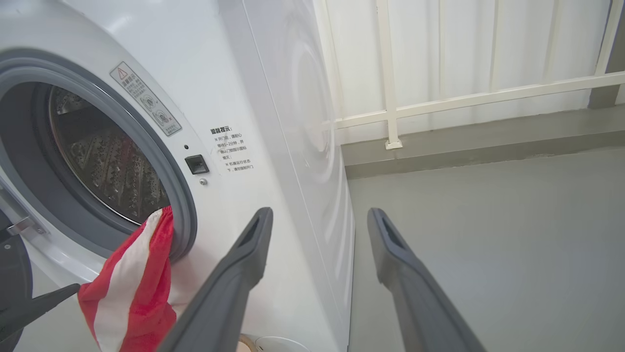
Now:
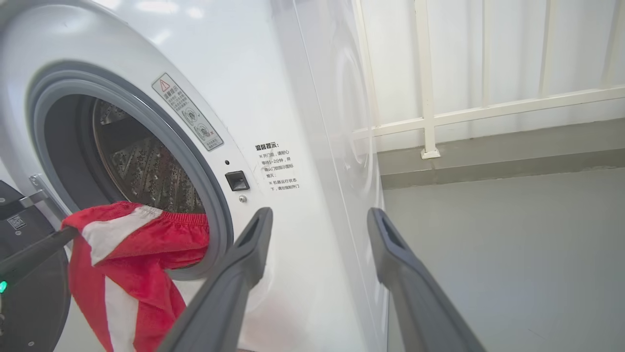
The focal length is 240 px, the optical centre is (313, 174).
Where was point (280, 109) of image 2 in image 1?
[231, 95]
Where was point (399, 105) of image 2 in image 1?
[364, 98]
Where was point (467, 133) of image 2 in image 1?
[426, 125]
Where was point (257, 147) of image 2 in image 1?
[212, 131]
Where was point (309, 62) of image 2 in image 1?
[260, 54]
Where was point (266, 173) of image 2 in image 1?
[222, 155]
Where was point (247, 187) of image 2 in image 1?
[206, 171]
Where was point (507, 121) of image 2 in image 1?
[462, 113]
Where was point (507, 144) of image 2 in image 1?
[462, 135]
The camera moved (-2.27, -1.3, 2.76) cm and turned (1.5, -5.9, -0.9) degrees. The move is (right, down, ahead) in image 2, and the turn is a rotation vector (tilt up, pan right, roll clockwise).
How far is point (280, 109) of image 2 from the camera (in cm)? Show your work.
Same point in image 1: (231, 95)
Lens distortion: small
Without the rotation = (231, 95) rotated by (-1.5, 5.9, 0.9) degrees = (259, 103)
Shift in x = 259 - 280 = -21 px
Pixels from centre = 259 - 313 = -54 px
Depth = (focal length * move right - pixels from centre * move ahead) / shift = (240 * (-2.27) - (-54) * 2.76) / (-21) = (-544.8 - (-149.04)) / (-21) = -395.76 / (-21) = 18.8 cm
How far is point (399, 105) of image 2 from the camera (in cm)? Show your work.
Same point in image 1: (364, 98)
Lens distortion: small
Without the rotation = (364, 98) rotated by (-1.5, 5.9, 0.9) degrees = (391, 104)
Shift in x = 391 - 399 = -8 px, too small to triangulate
Estimated depth ≈ 96.4 cm
